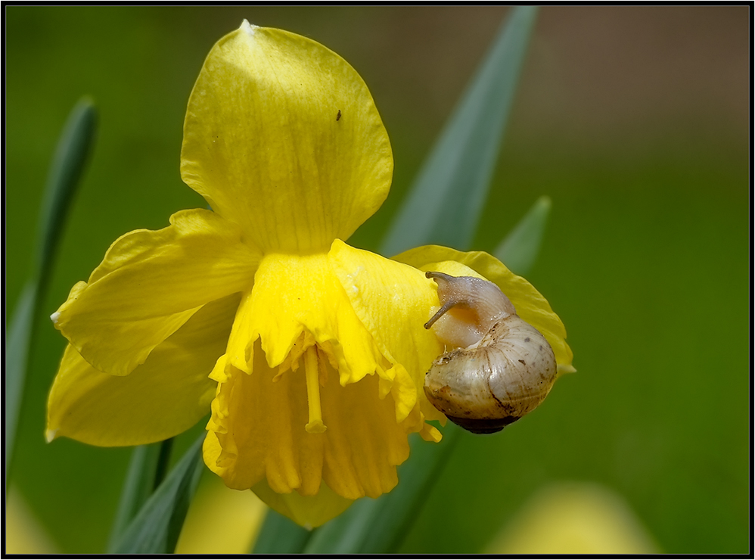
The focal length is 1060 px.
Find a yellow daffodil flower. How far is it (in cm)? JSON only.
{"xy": [271, 294], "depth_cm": 14.5}
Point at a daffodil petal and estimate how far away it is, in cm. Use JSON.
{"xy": [285, 141], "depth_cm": 14.6}
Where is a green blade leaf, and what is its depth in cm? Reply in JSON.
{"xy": [44, 252], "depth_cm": 16.6}
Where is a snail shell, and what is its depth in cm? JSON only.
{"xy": [485, 356], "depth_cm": 14.5}
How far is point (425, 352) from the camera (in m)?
0.146
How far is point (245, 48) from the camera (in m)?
0.143
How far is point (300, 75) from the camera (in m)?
0.144
